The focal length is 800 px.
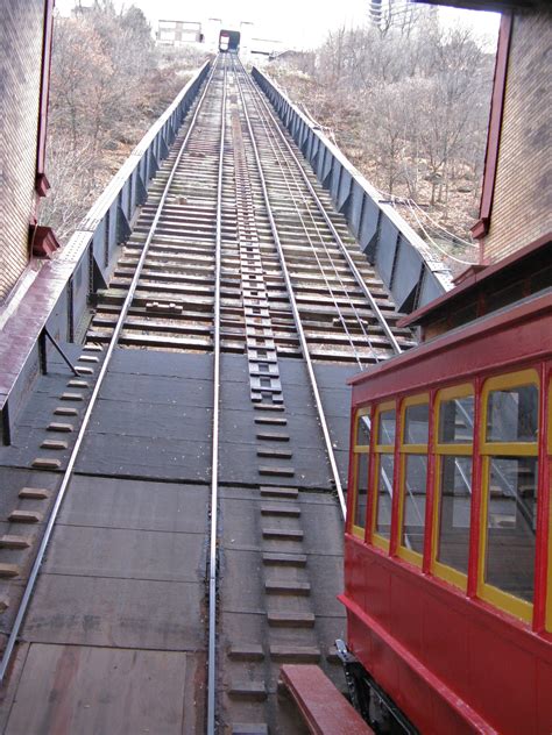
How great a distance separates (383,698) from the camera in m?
4.47

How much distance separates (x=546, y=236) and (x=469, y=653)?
2.35 meters

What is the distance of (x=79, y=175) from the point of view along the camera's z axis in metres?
24.9

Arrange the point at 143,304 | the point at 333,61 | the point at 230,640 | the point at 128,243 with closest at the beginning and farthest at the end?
the point at 230,640, the point at 143,304, the point at 128,243, the point at 333,61

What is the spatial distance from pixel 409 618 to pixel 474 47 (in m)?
42.9

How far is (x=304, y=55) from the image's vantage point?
6562cm

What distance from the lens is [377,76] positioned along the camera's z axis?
47.2 meters

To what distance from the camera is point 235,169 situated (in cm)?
2581

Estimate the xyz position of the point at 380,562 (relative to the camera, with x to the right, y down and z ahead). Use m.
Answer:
(0.61, 1.13, 4.63)

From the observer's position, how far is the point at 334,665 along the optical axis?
19.5 ft

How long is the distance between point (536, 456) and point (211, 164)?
80.9ft

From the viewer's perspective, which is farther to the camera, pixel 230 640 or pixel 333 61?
pixel 333 61

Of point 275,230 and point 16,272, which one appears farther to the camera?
point 275,230

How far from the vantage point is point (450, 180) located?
29.1 meters

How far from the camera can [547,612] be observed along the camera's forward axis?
101 inches

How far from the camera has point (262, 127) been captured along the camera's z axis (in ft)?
116

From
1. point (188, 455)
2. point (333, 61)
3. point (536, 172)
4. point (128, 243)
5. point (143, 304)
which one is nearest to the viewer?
point (188, 455)

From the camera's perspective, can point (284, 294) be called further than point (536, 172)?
Yes

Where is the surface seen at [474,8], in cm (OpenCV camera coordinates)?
(282, -510, 1132)

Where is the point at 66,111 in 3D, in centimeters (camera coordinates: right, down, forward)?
(-778, -956, 2969)

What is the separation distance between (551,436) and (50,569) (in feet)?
16.6

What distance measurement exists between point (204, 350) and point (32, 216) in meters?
3.32

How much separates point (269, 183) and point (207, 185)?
7.17 feet
